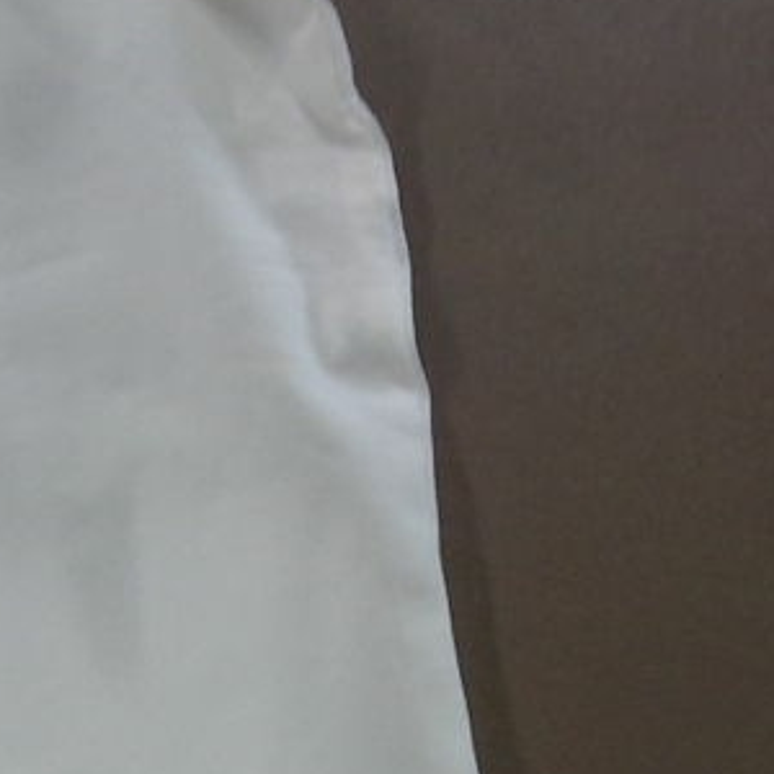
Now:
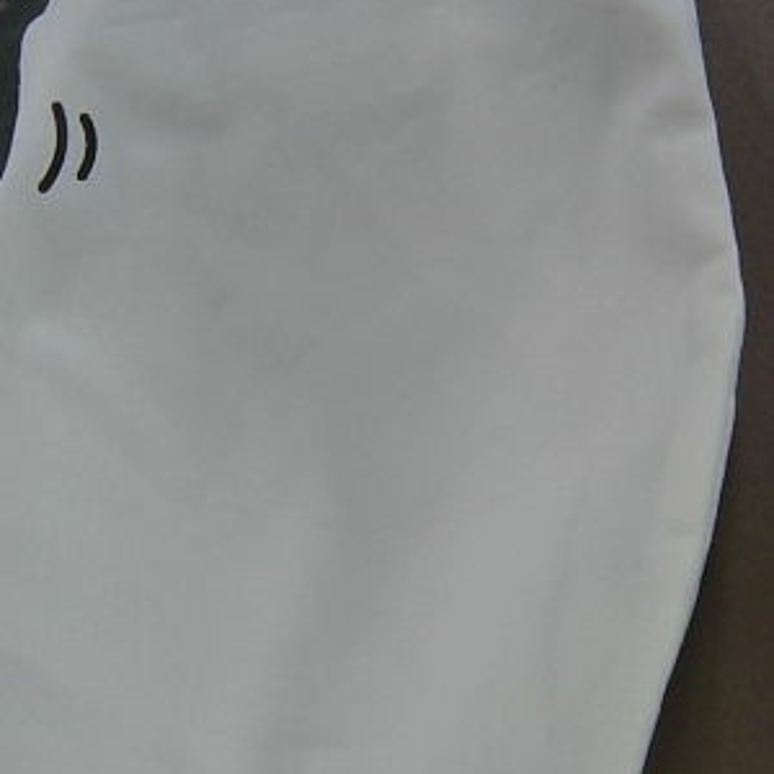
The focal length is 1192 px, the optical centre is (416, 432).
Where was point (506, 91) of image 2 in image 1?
[199, 517]
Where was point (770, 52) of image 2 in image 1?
[510, 510]
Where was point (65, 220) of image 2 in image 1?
out of view
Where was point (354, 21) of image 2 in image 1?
[21, 403]
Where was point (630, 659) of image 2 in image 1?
out of view
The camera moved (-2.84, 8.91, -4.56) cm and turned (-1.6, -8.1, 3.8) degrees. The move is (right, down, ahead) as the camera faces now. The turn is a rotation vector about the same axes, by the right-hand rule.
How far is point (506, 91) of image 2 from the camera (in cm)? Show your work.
Same point in image 1: (199, 517)
Lens distortion: small
With the camera's turn undone = (199, 517) rotated by (1.6, 8.1, -3.8) degrees = (375, 491)
Shift in y = 491 - 91 = 400 px
Pixels from centre = 491 - 432 = 59 px
Depth = (focal length × move down - pixels from centre × move ahead) / shift = (1192 × 8.91 - 59 × (-4.56)) / 400 = (10620.72 - (-269.04)) / 400 = 10889.76 / 400 = 27.2 cm
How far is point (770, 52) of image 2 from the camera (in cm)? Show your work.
Same point in image 1: (510, 510)
Lens distortion: small
With the camera's turn undone = (510, 510) rotated by (1.6, 8.1, -3.8) degrees = (686, 466)
Shift in y = 466 - 52 = 414 px
Pixels from centre = 466 - 432 = 34 px
Depth = (focal length × move down - pixels from centre × move ahead) / shift = (1192 × 8.91 - 34 × (-4.56)) / 414 = (10620.72 - (-155.04)) / 414 = 10775.76 / 414 = 26.0 cm
